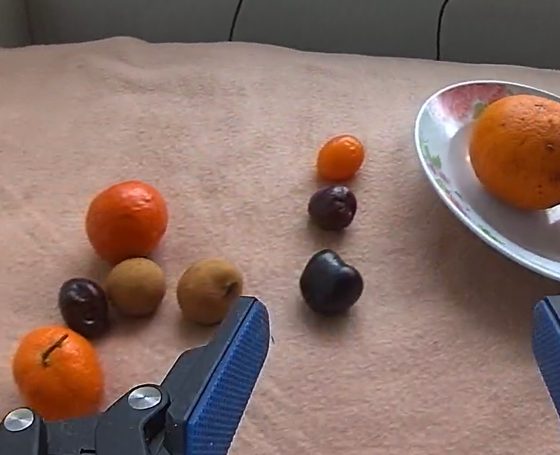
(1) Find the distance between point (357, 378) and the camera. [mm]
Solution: The camera is 182 mm from point (357, 378).
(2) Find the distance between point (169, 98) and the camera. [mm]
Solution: The camera is 304 mm from point (169, 98).
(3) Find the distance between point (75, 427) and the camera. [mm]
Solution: The camera is 80 mm from point (75, 427).
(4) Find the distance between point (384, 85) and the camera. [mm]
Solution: The camera is 331 mm from point (384, 85).
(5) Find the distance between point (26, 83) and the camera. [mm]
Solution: The camera is 309 mm from point (26, 83).
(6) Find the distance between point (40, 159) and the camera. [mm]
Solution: The camera is 259 mm from point (40, 159).
